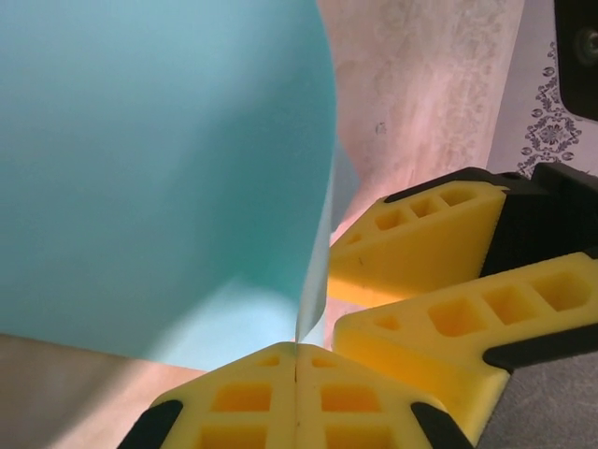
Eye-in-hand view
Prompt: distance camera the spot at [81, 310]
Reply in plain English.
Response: The z-distance from the camera to the spot at [81, 310] is 74 mm.

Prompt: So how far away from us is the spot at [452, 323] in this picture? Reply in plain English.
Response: The spot at [452, 323] is at a depth of 75 mm.

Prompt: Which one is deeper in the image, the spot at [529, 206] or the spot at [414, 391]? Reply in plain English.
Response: Ranking the spot at [414, 391] and the spot at [529, 206] by depth, the farther comes out as the spot at [529, 206].

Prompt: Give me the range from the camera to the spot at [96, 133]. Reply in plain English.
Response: The spot at [96, 133] lies at roughly 68 mm from the camera.

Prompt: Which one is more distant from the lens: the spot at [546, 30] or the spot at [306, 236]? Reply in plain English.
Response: Between the spot at [546, 30] and the spot at [306, 236], the object deeper in the scene is the spot at [546, 30].

